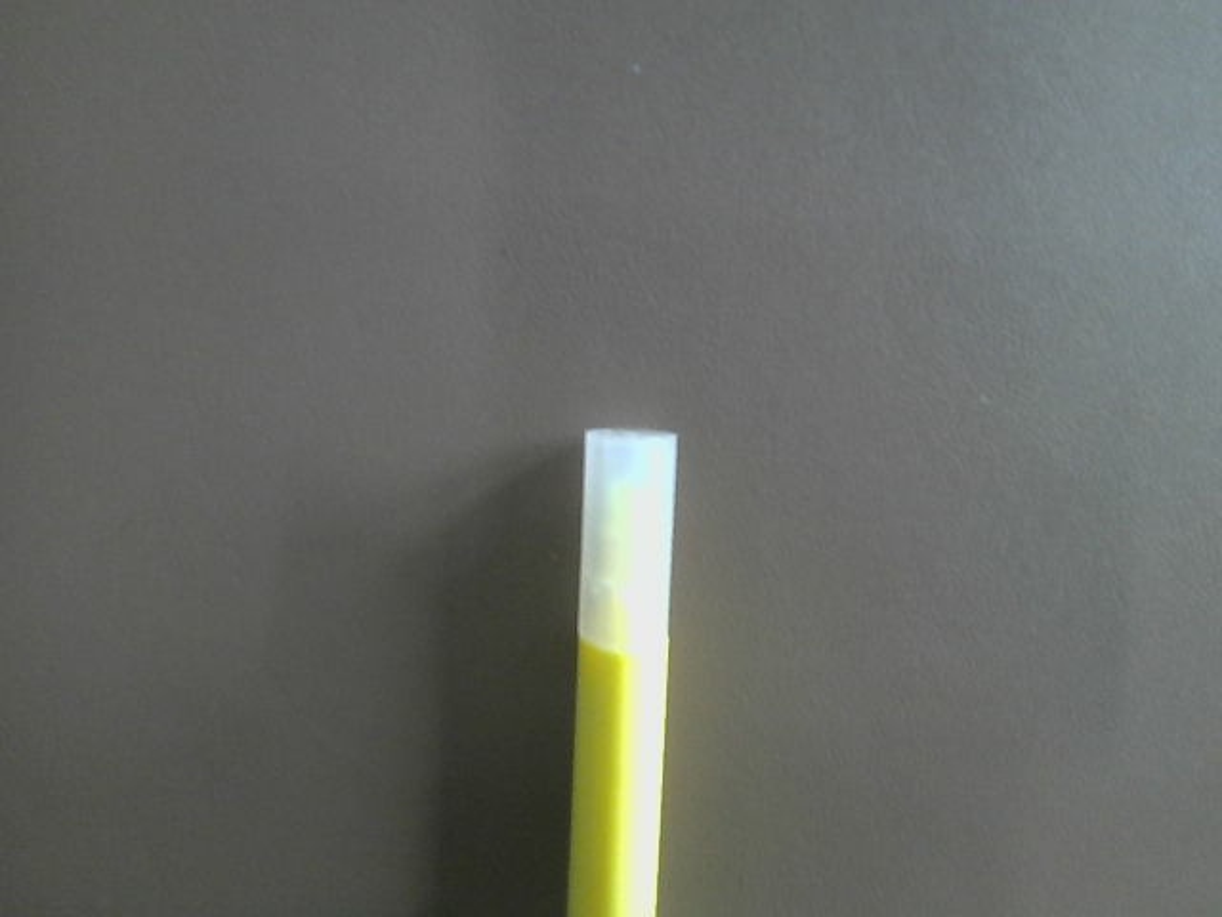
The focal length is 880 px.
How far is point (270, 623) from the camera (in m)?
0.156
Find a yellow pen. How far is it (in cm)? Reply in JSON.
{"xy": [631, 463], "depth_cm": 14.6}
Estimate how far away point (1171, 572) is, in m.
0.163
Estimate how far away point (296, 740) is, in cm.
15.9
